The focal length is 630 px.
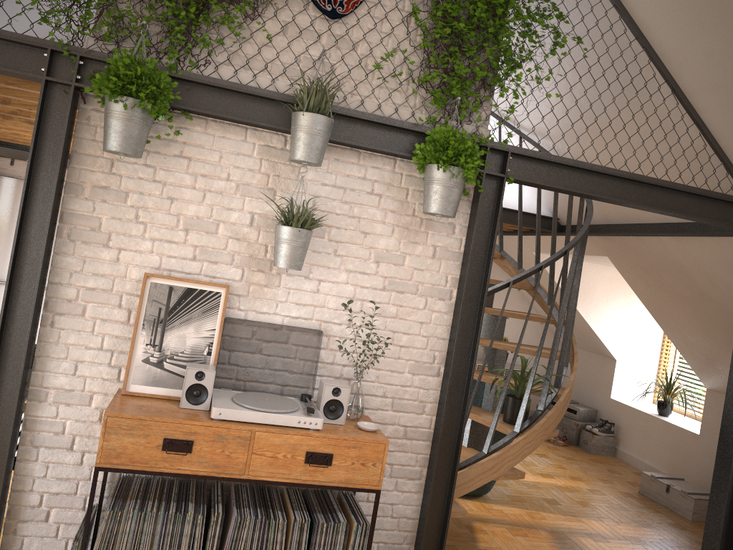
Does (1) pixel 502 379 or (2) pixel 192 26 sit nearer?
(2) pixel 192 26

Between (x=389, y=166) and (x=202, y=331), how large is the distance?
129cm

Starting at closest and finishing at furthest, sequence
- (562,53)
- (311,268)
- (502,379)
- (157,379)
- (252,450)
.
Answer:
(252,450)
(157,379)
(311,268)
(562,53)
(502,379)

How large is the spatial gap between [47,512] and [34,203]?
148 centimetres

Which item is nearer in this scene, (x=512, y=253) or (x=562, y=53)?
(x=562, y=53)

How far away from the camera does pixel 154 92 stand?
287 centimetres

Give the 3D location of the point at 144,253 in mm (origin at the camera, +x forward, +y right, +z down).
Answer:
(3126, -1092, 25)

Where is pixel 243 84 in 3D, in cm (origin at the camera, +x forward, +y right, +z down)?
(318, -62, -82)

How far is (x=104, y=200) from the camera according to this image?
10.1 feet

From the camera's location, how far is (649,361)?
309 inches

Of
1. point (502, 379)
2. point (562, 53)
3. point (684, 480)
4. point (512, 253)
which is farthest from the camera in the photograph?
point (512, 253)

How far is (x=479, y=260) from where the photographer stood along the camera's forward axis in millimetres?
3498

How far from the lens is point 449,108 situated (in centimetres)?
348

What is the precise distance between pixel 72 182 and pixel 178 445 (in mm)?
1344

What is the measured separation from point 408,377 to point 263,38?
6.36ft

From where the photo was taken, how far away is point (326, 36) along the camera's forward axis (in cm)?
331

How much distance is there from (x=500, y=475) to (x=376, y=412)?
3.03 ft

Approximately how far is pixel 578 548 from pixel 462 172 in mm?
3052

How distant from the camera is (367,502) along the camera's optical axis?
342 cm

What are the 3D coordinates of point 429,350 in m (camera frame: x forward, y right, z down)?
(3.48, 0.35, 0.56)

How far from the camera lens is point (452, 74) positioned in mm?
3440

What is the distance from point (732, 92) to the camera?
11.5 feet

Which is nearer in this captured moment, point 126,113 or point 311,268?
point 126,113
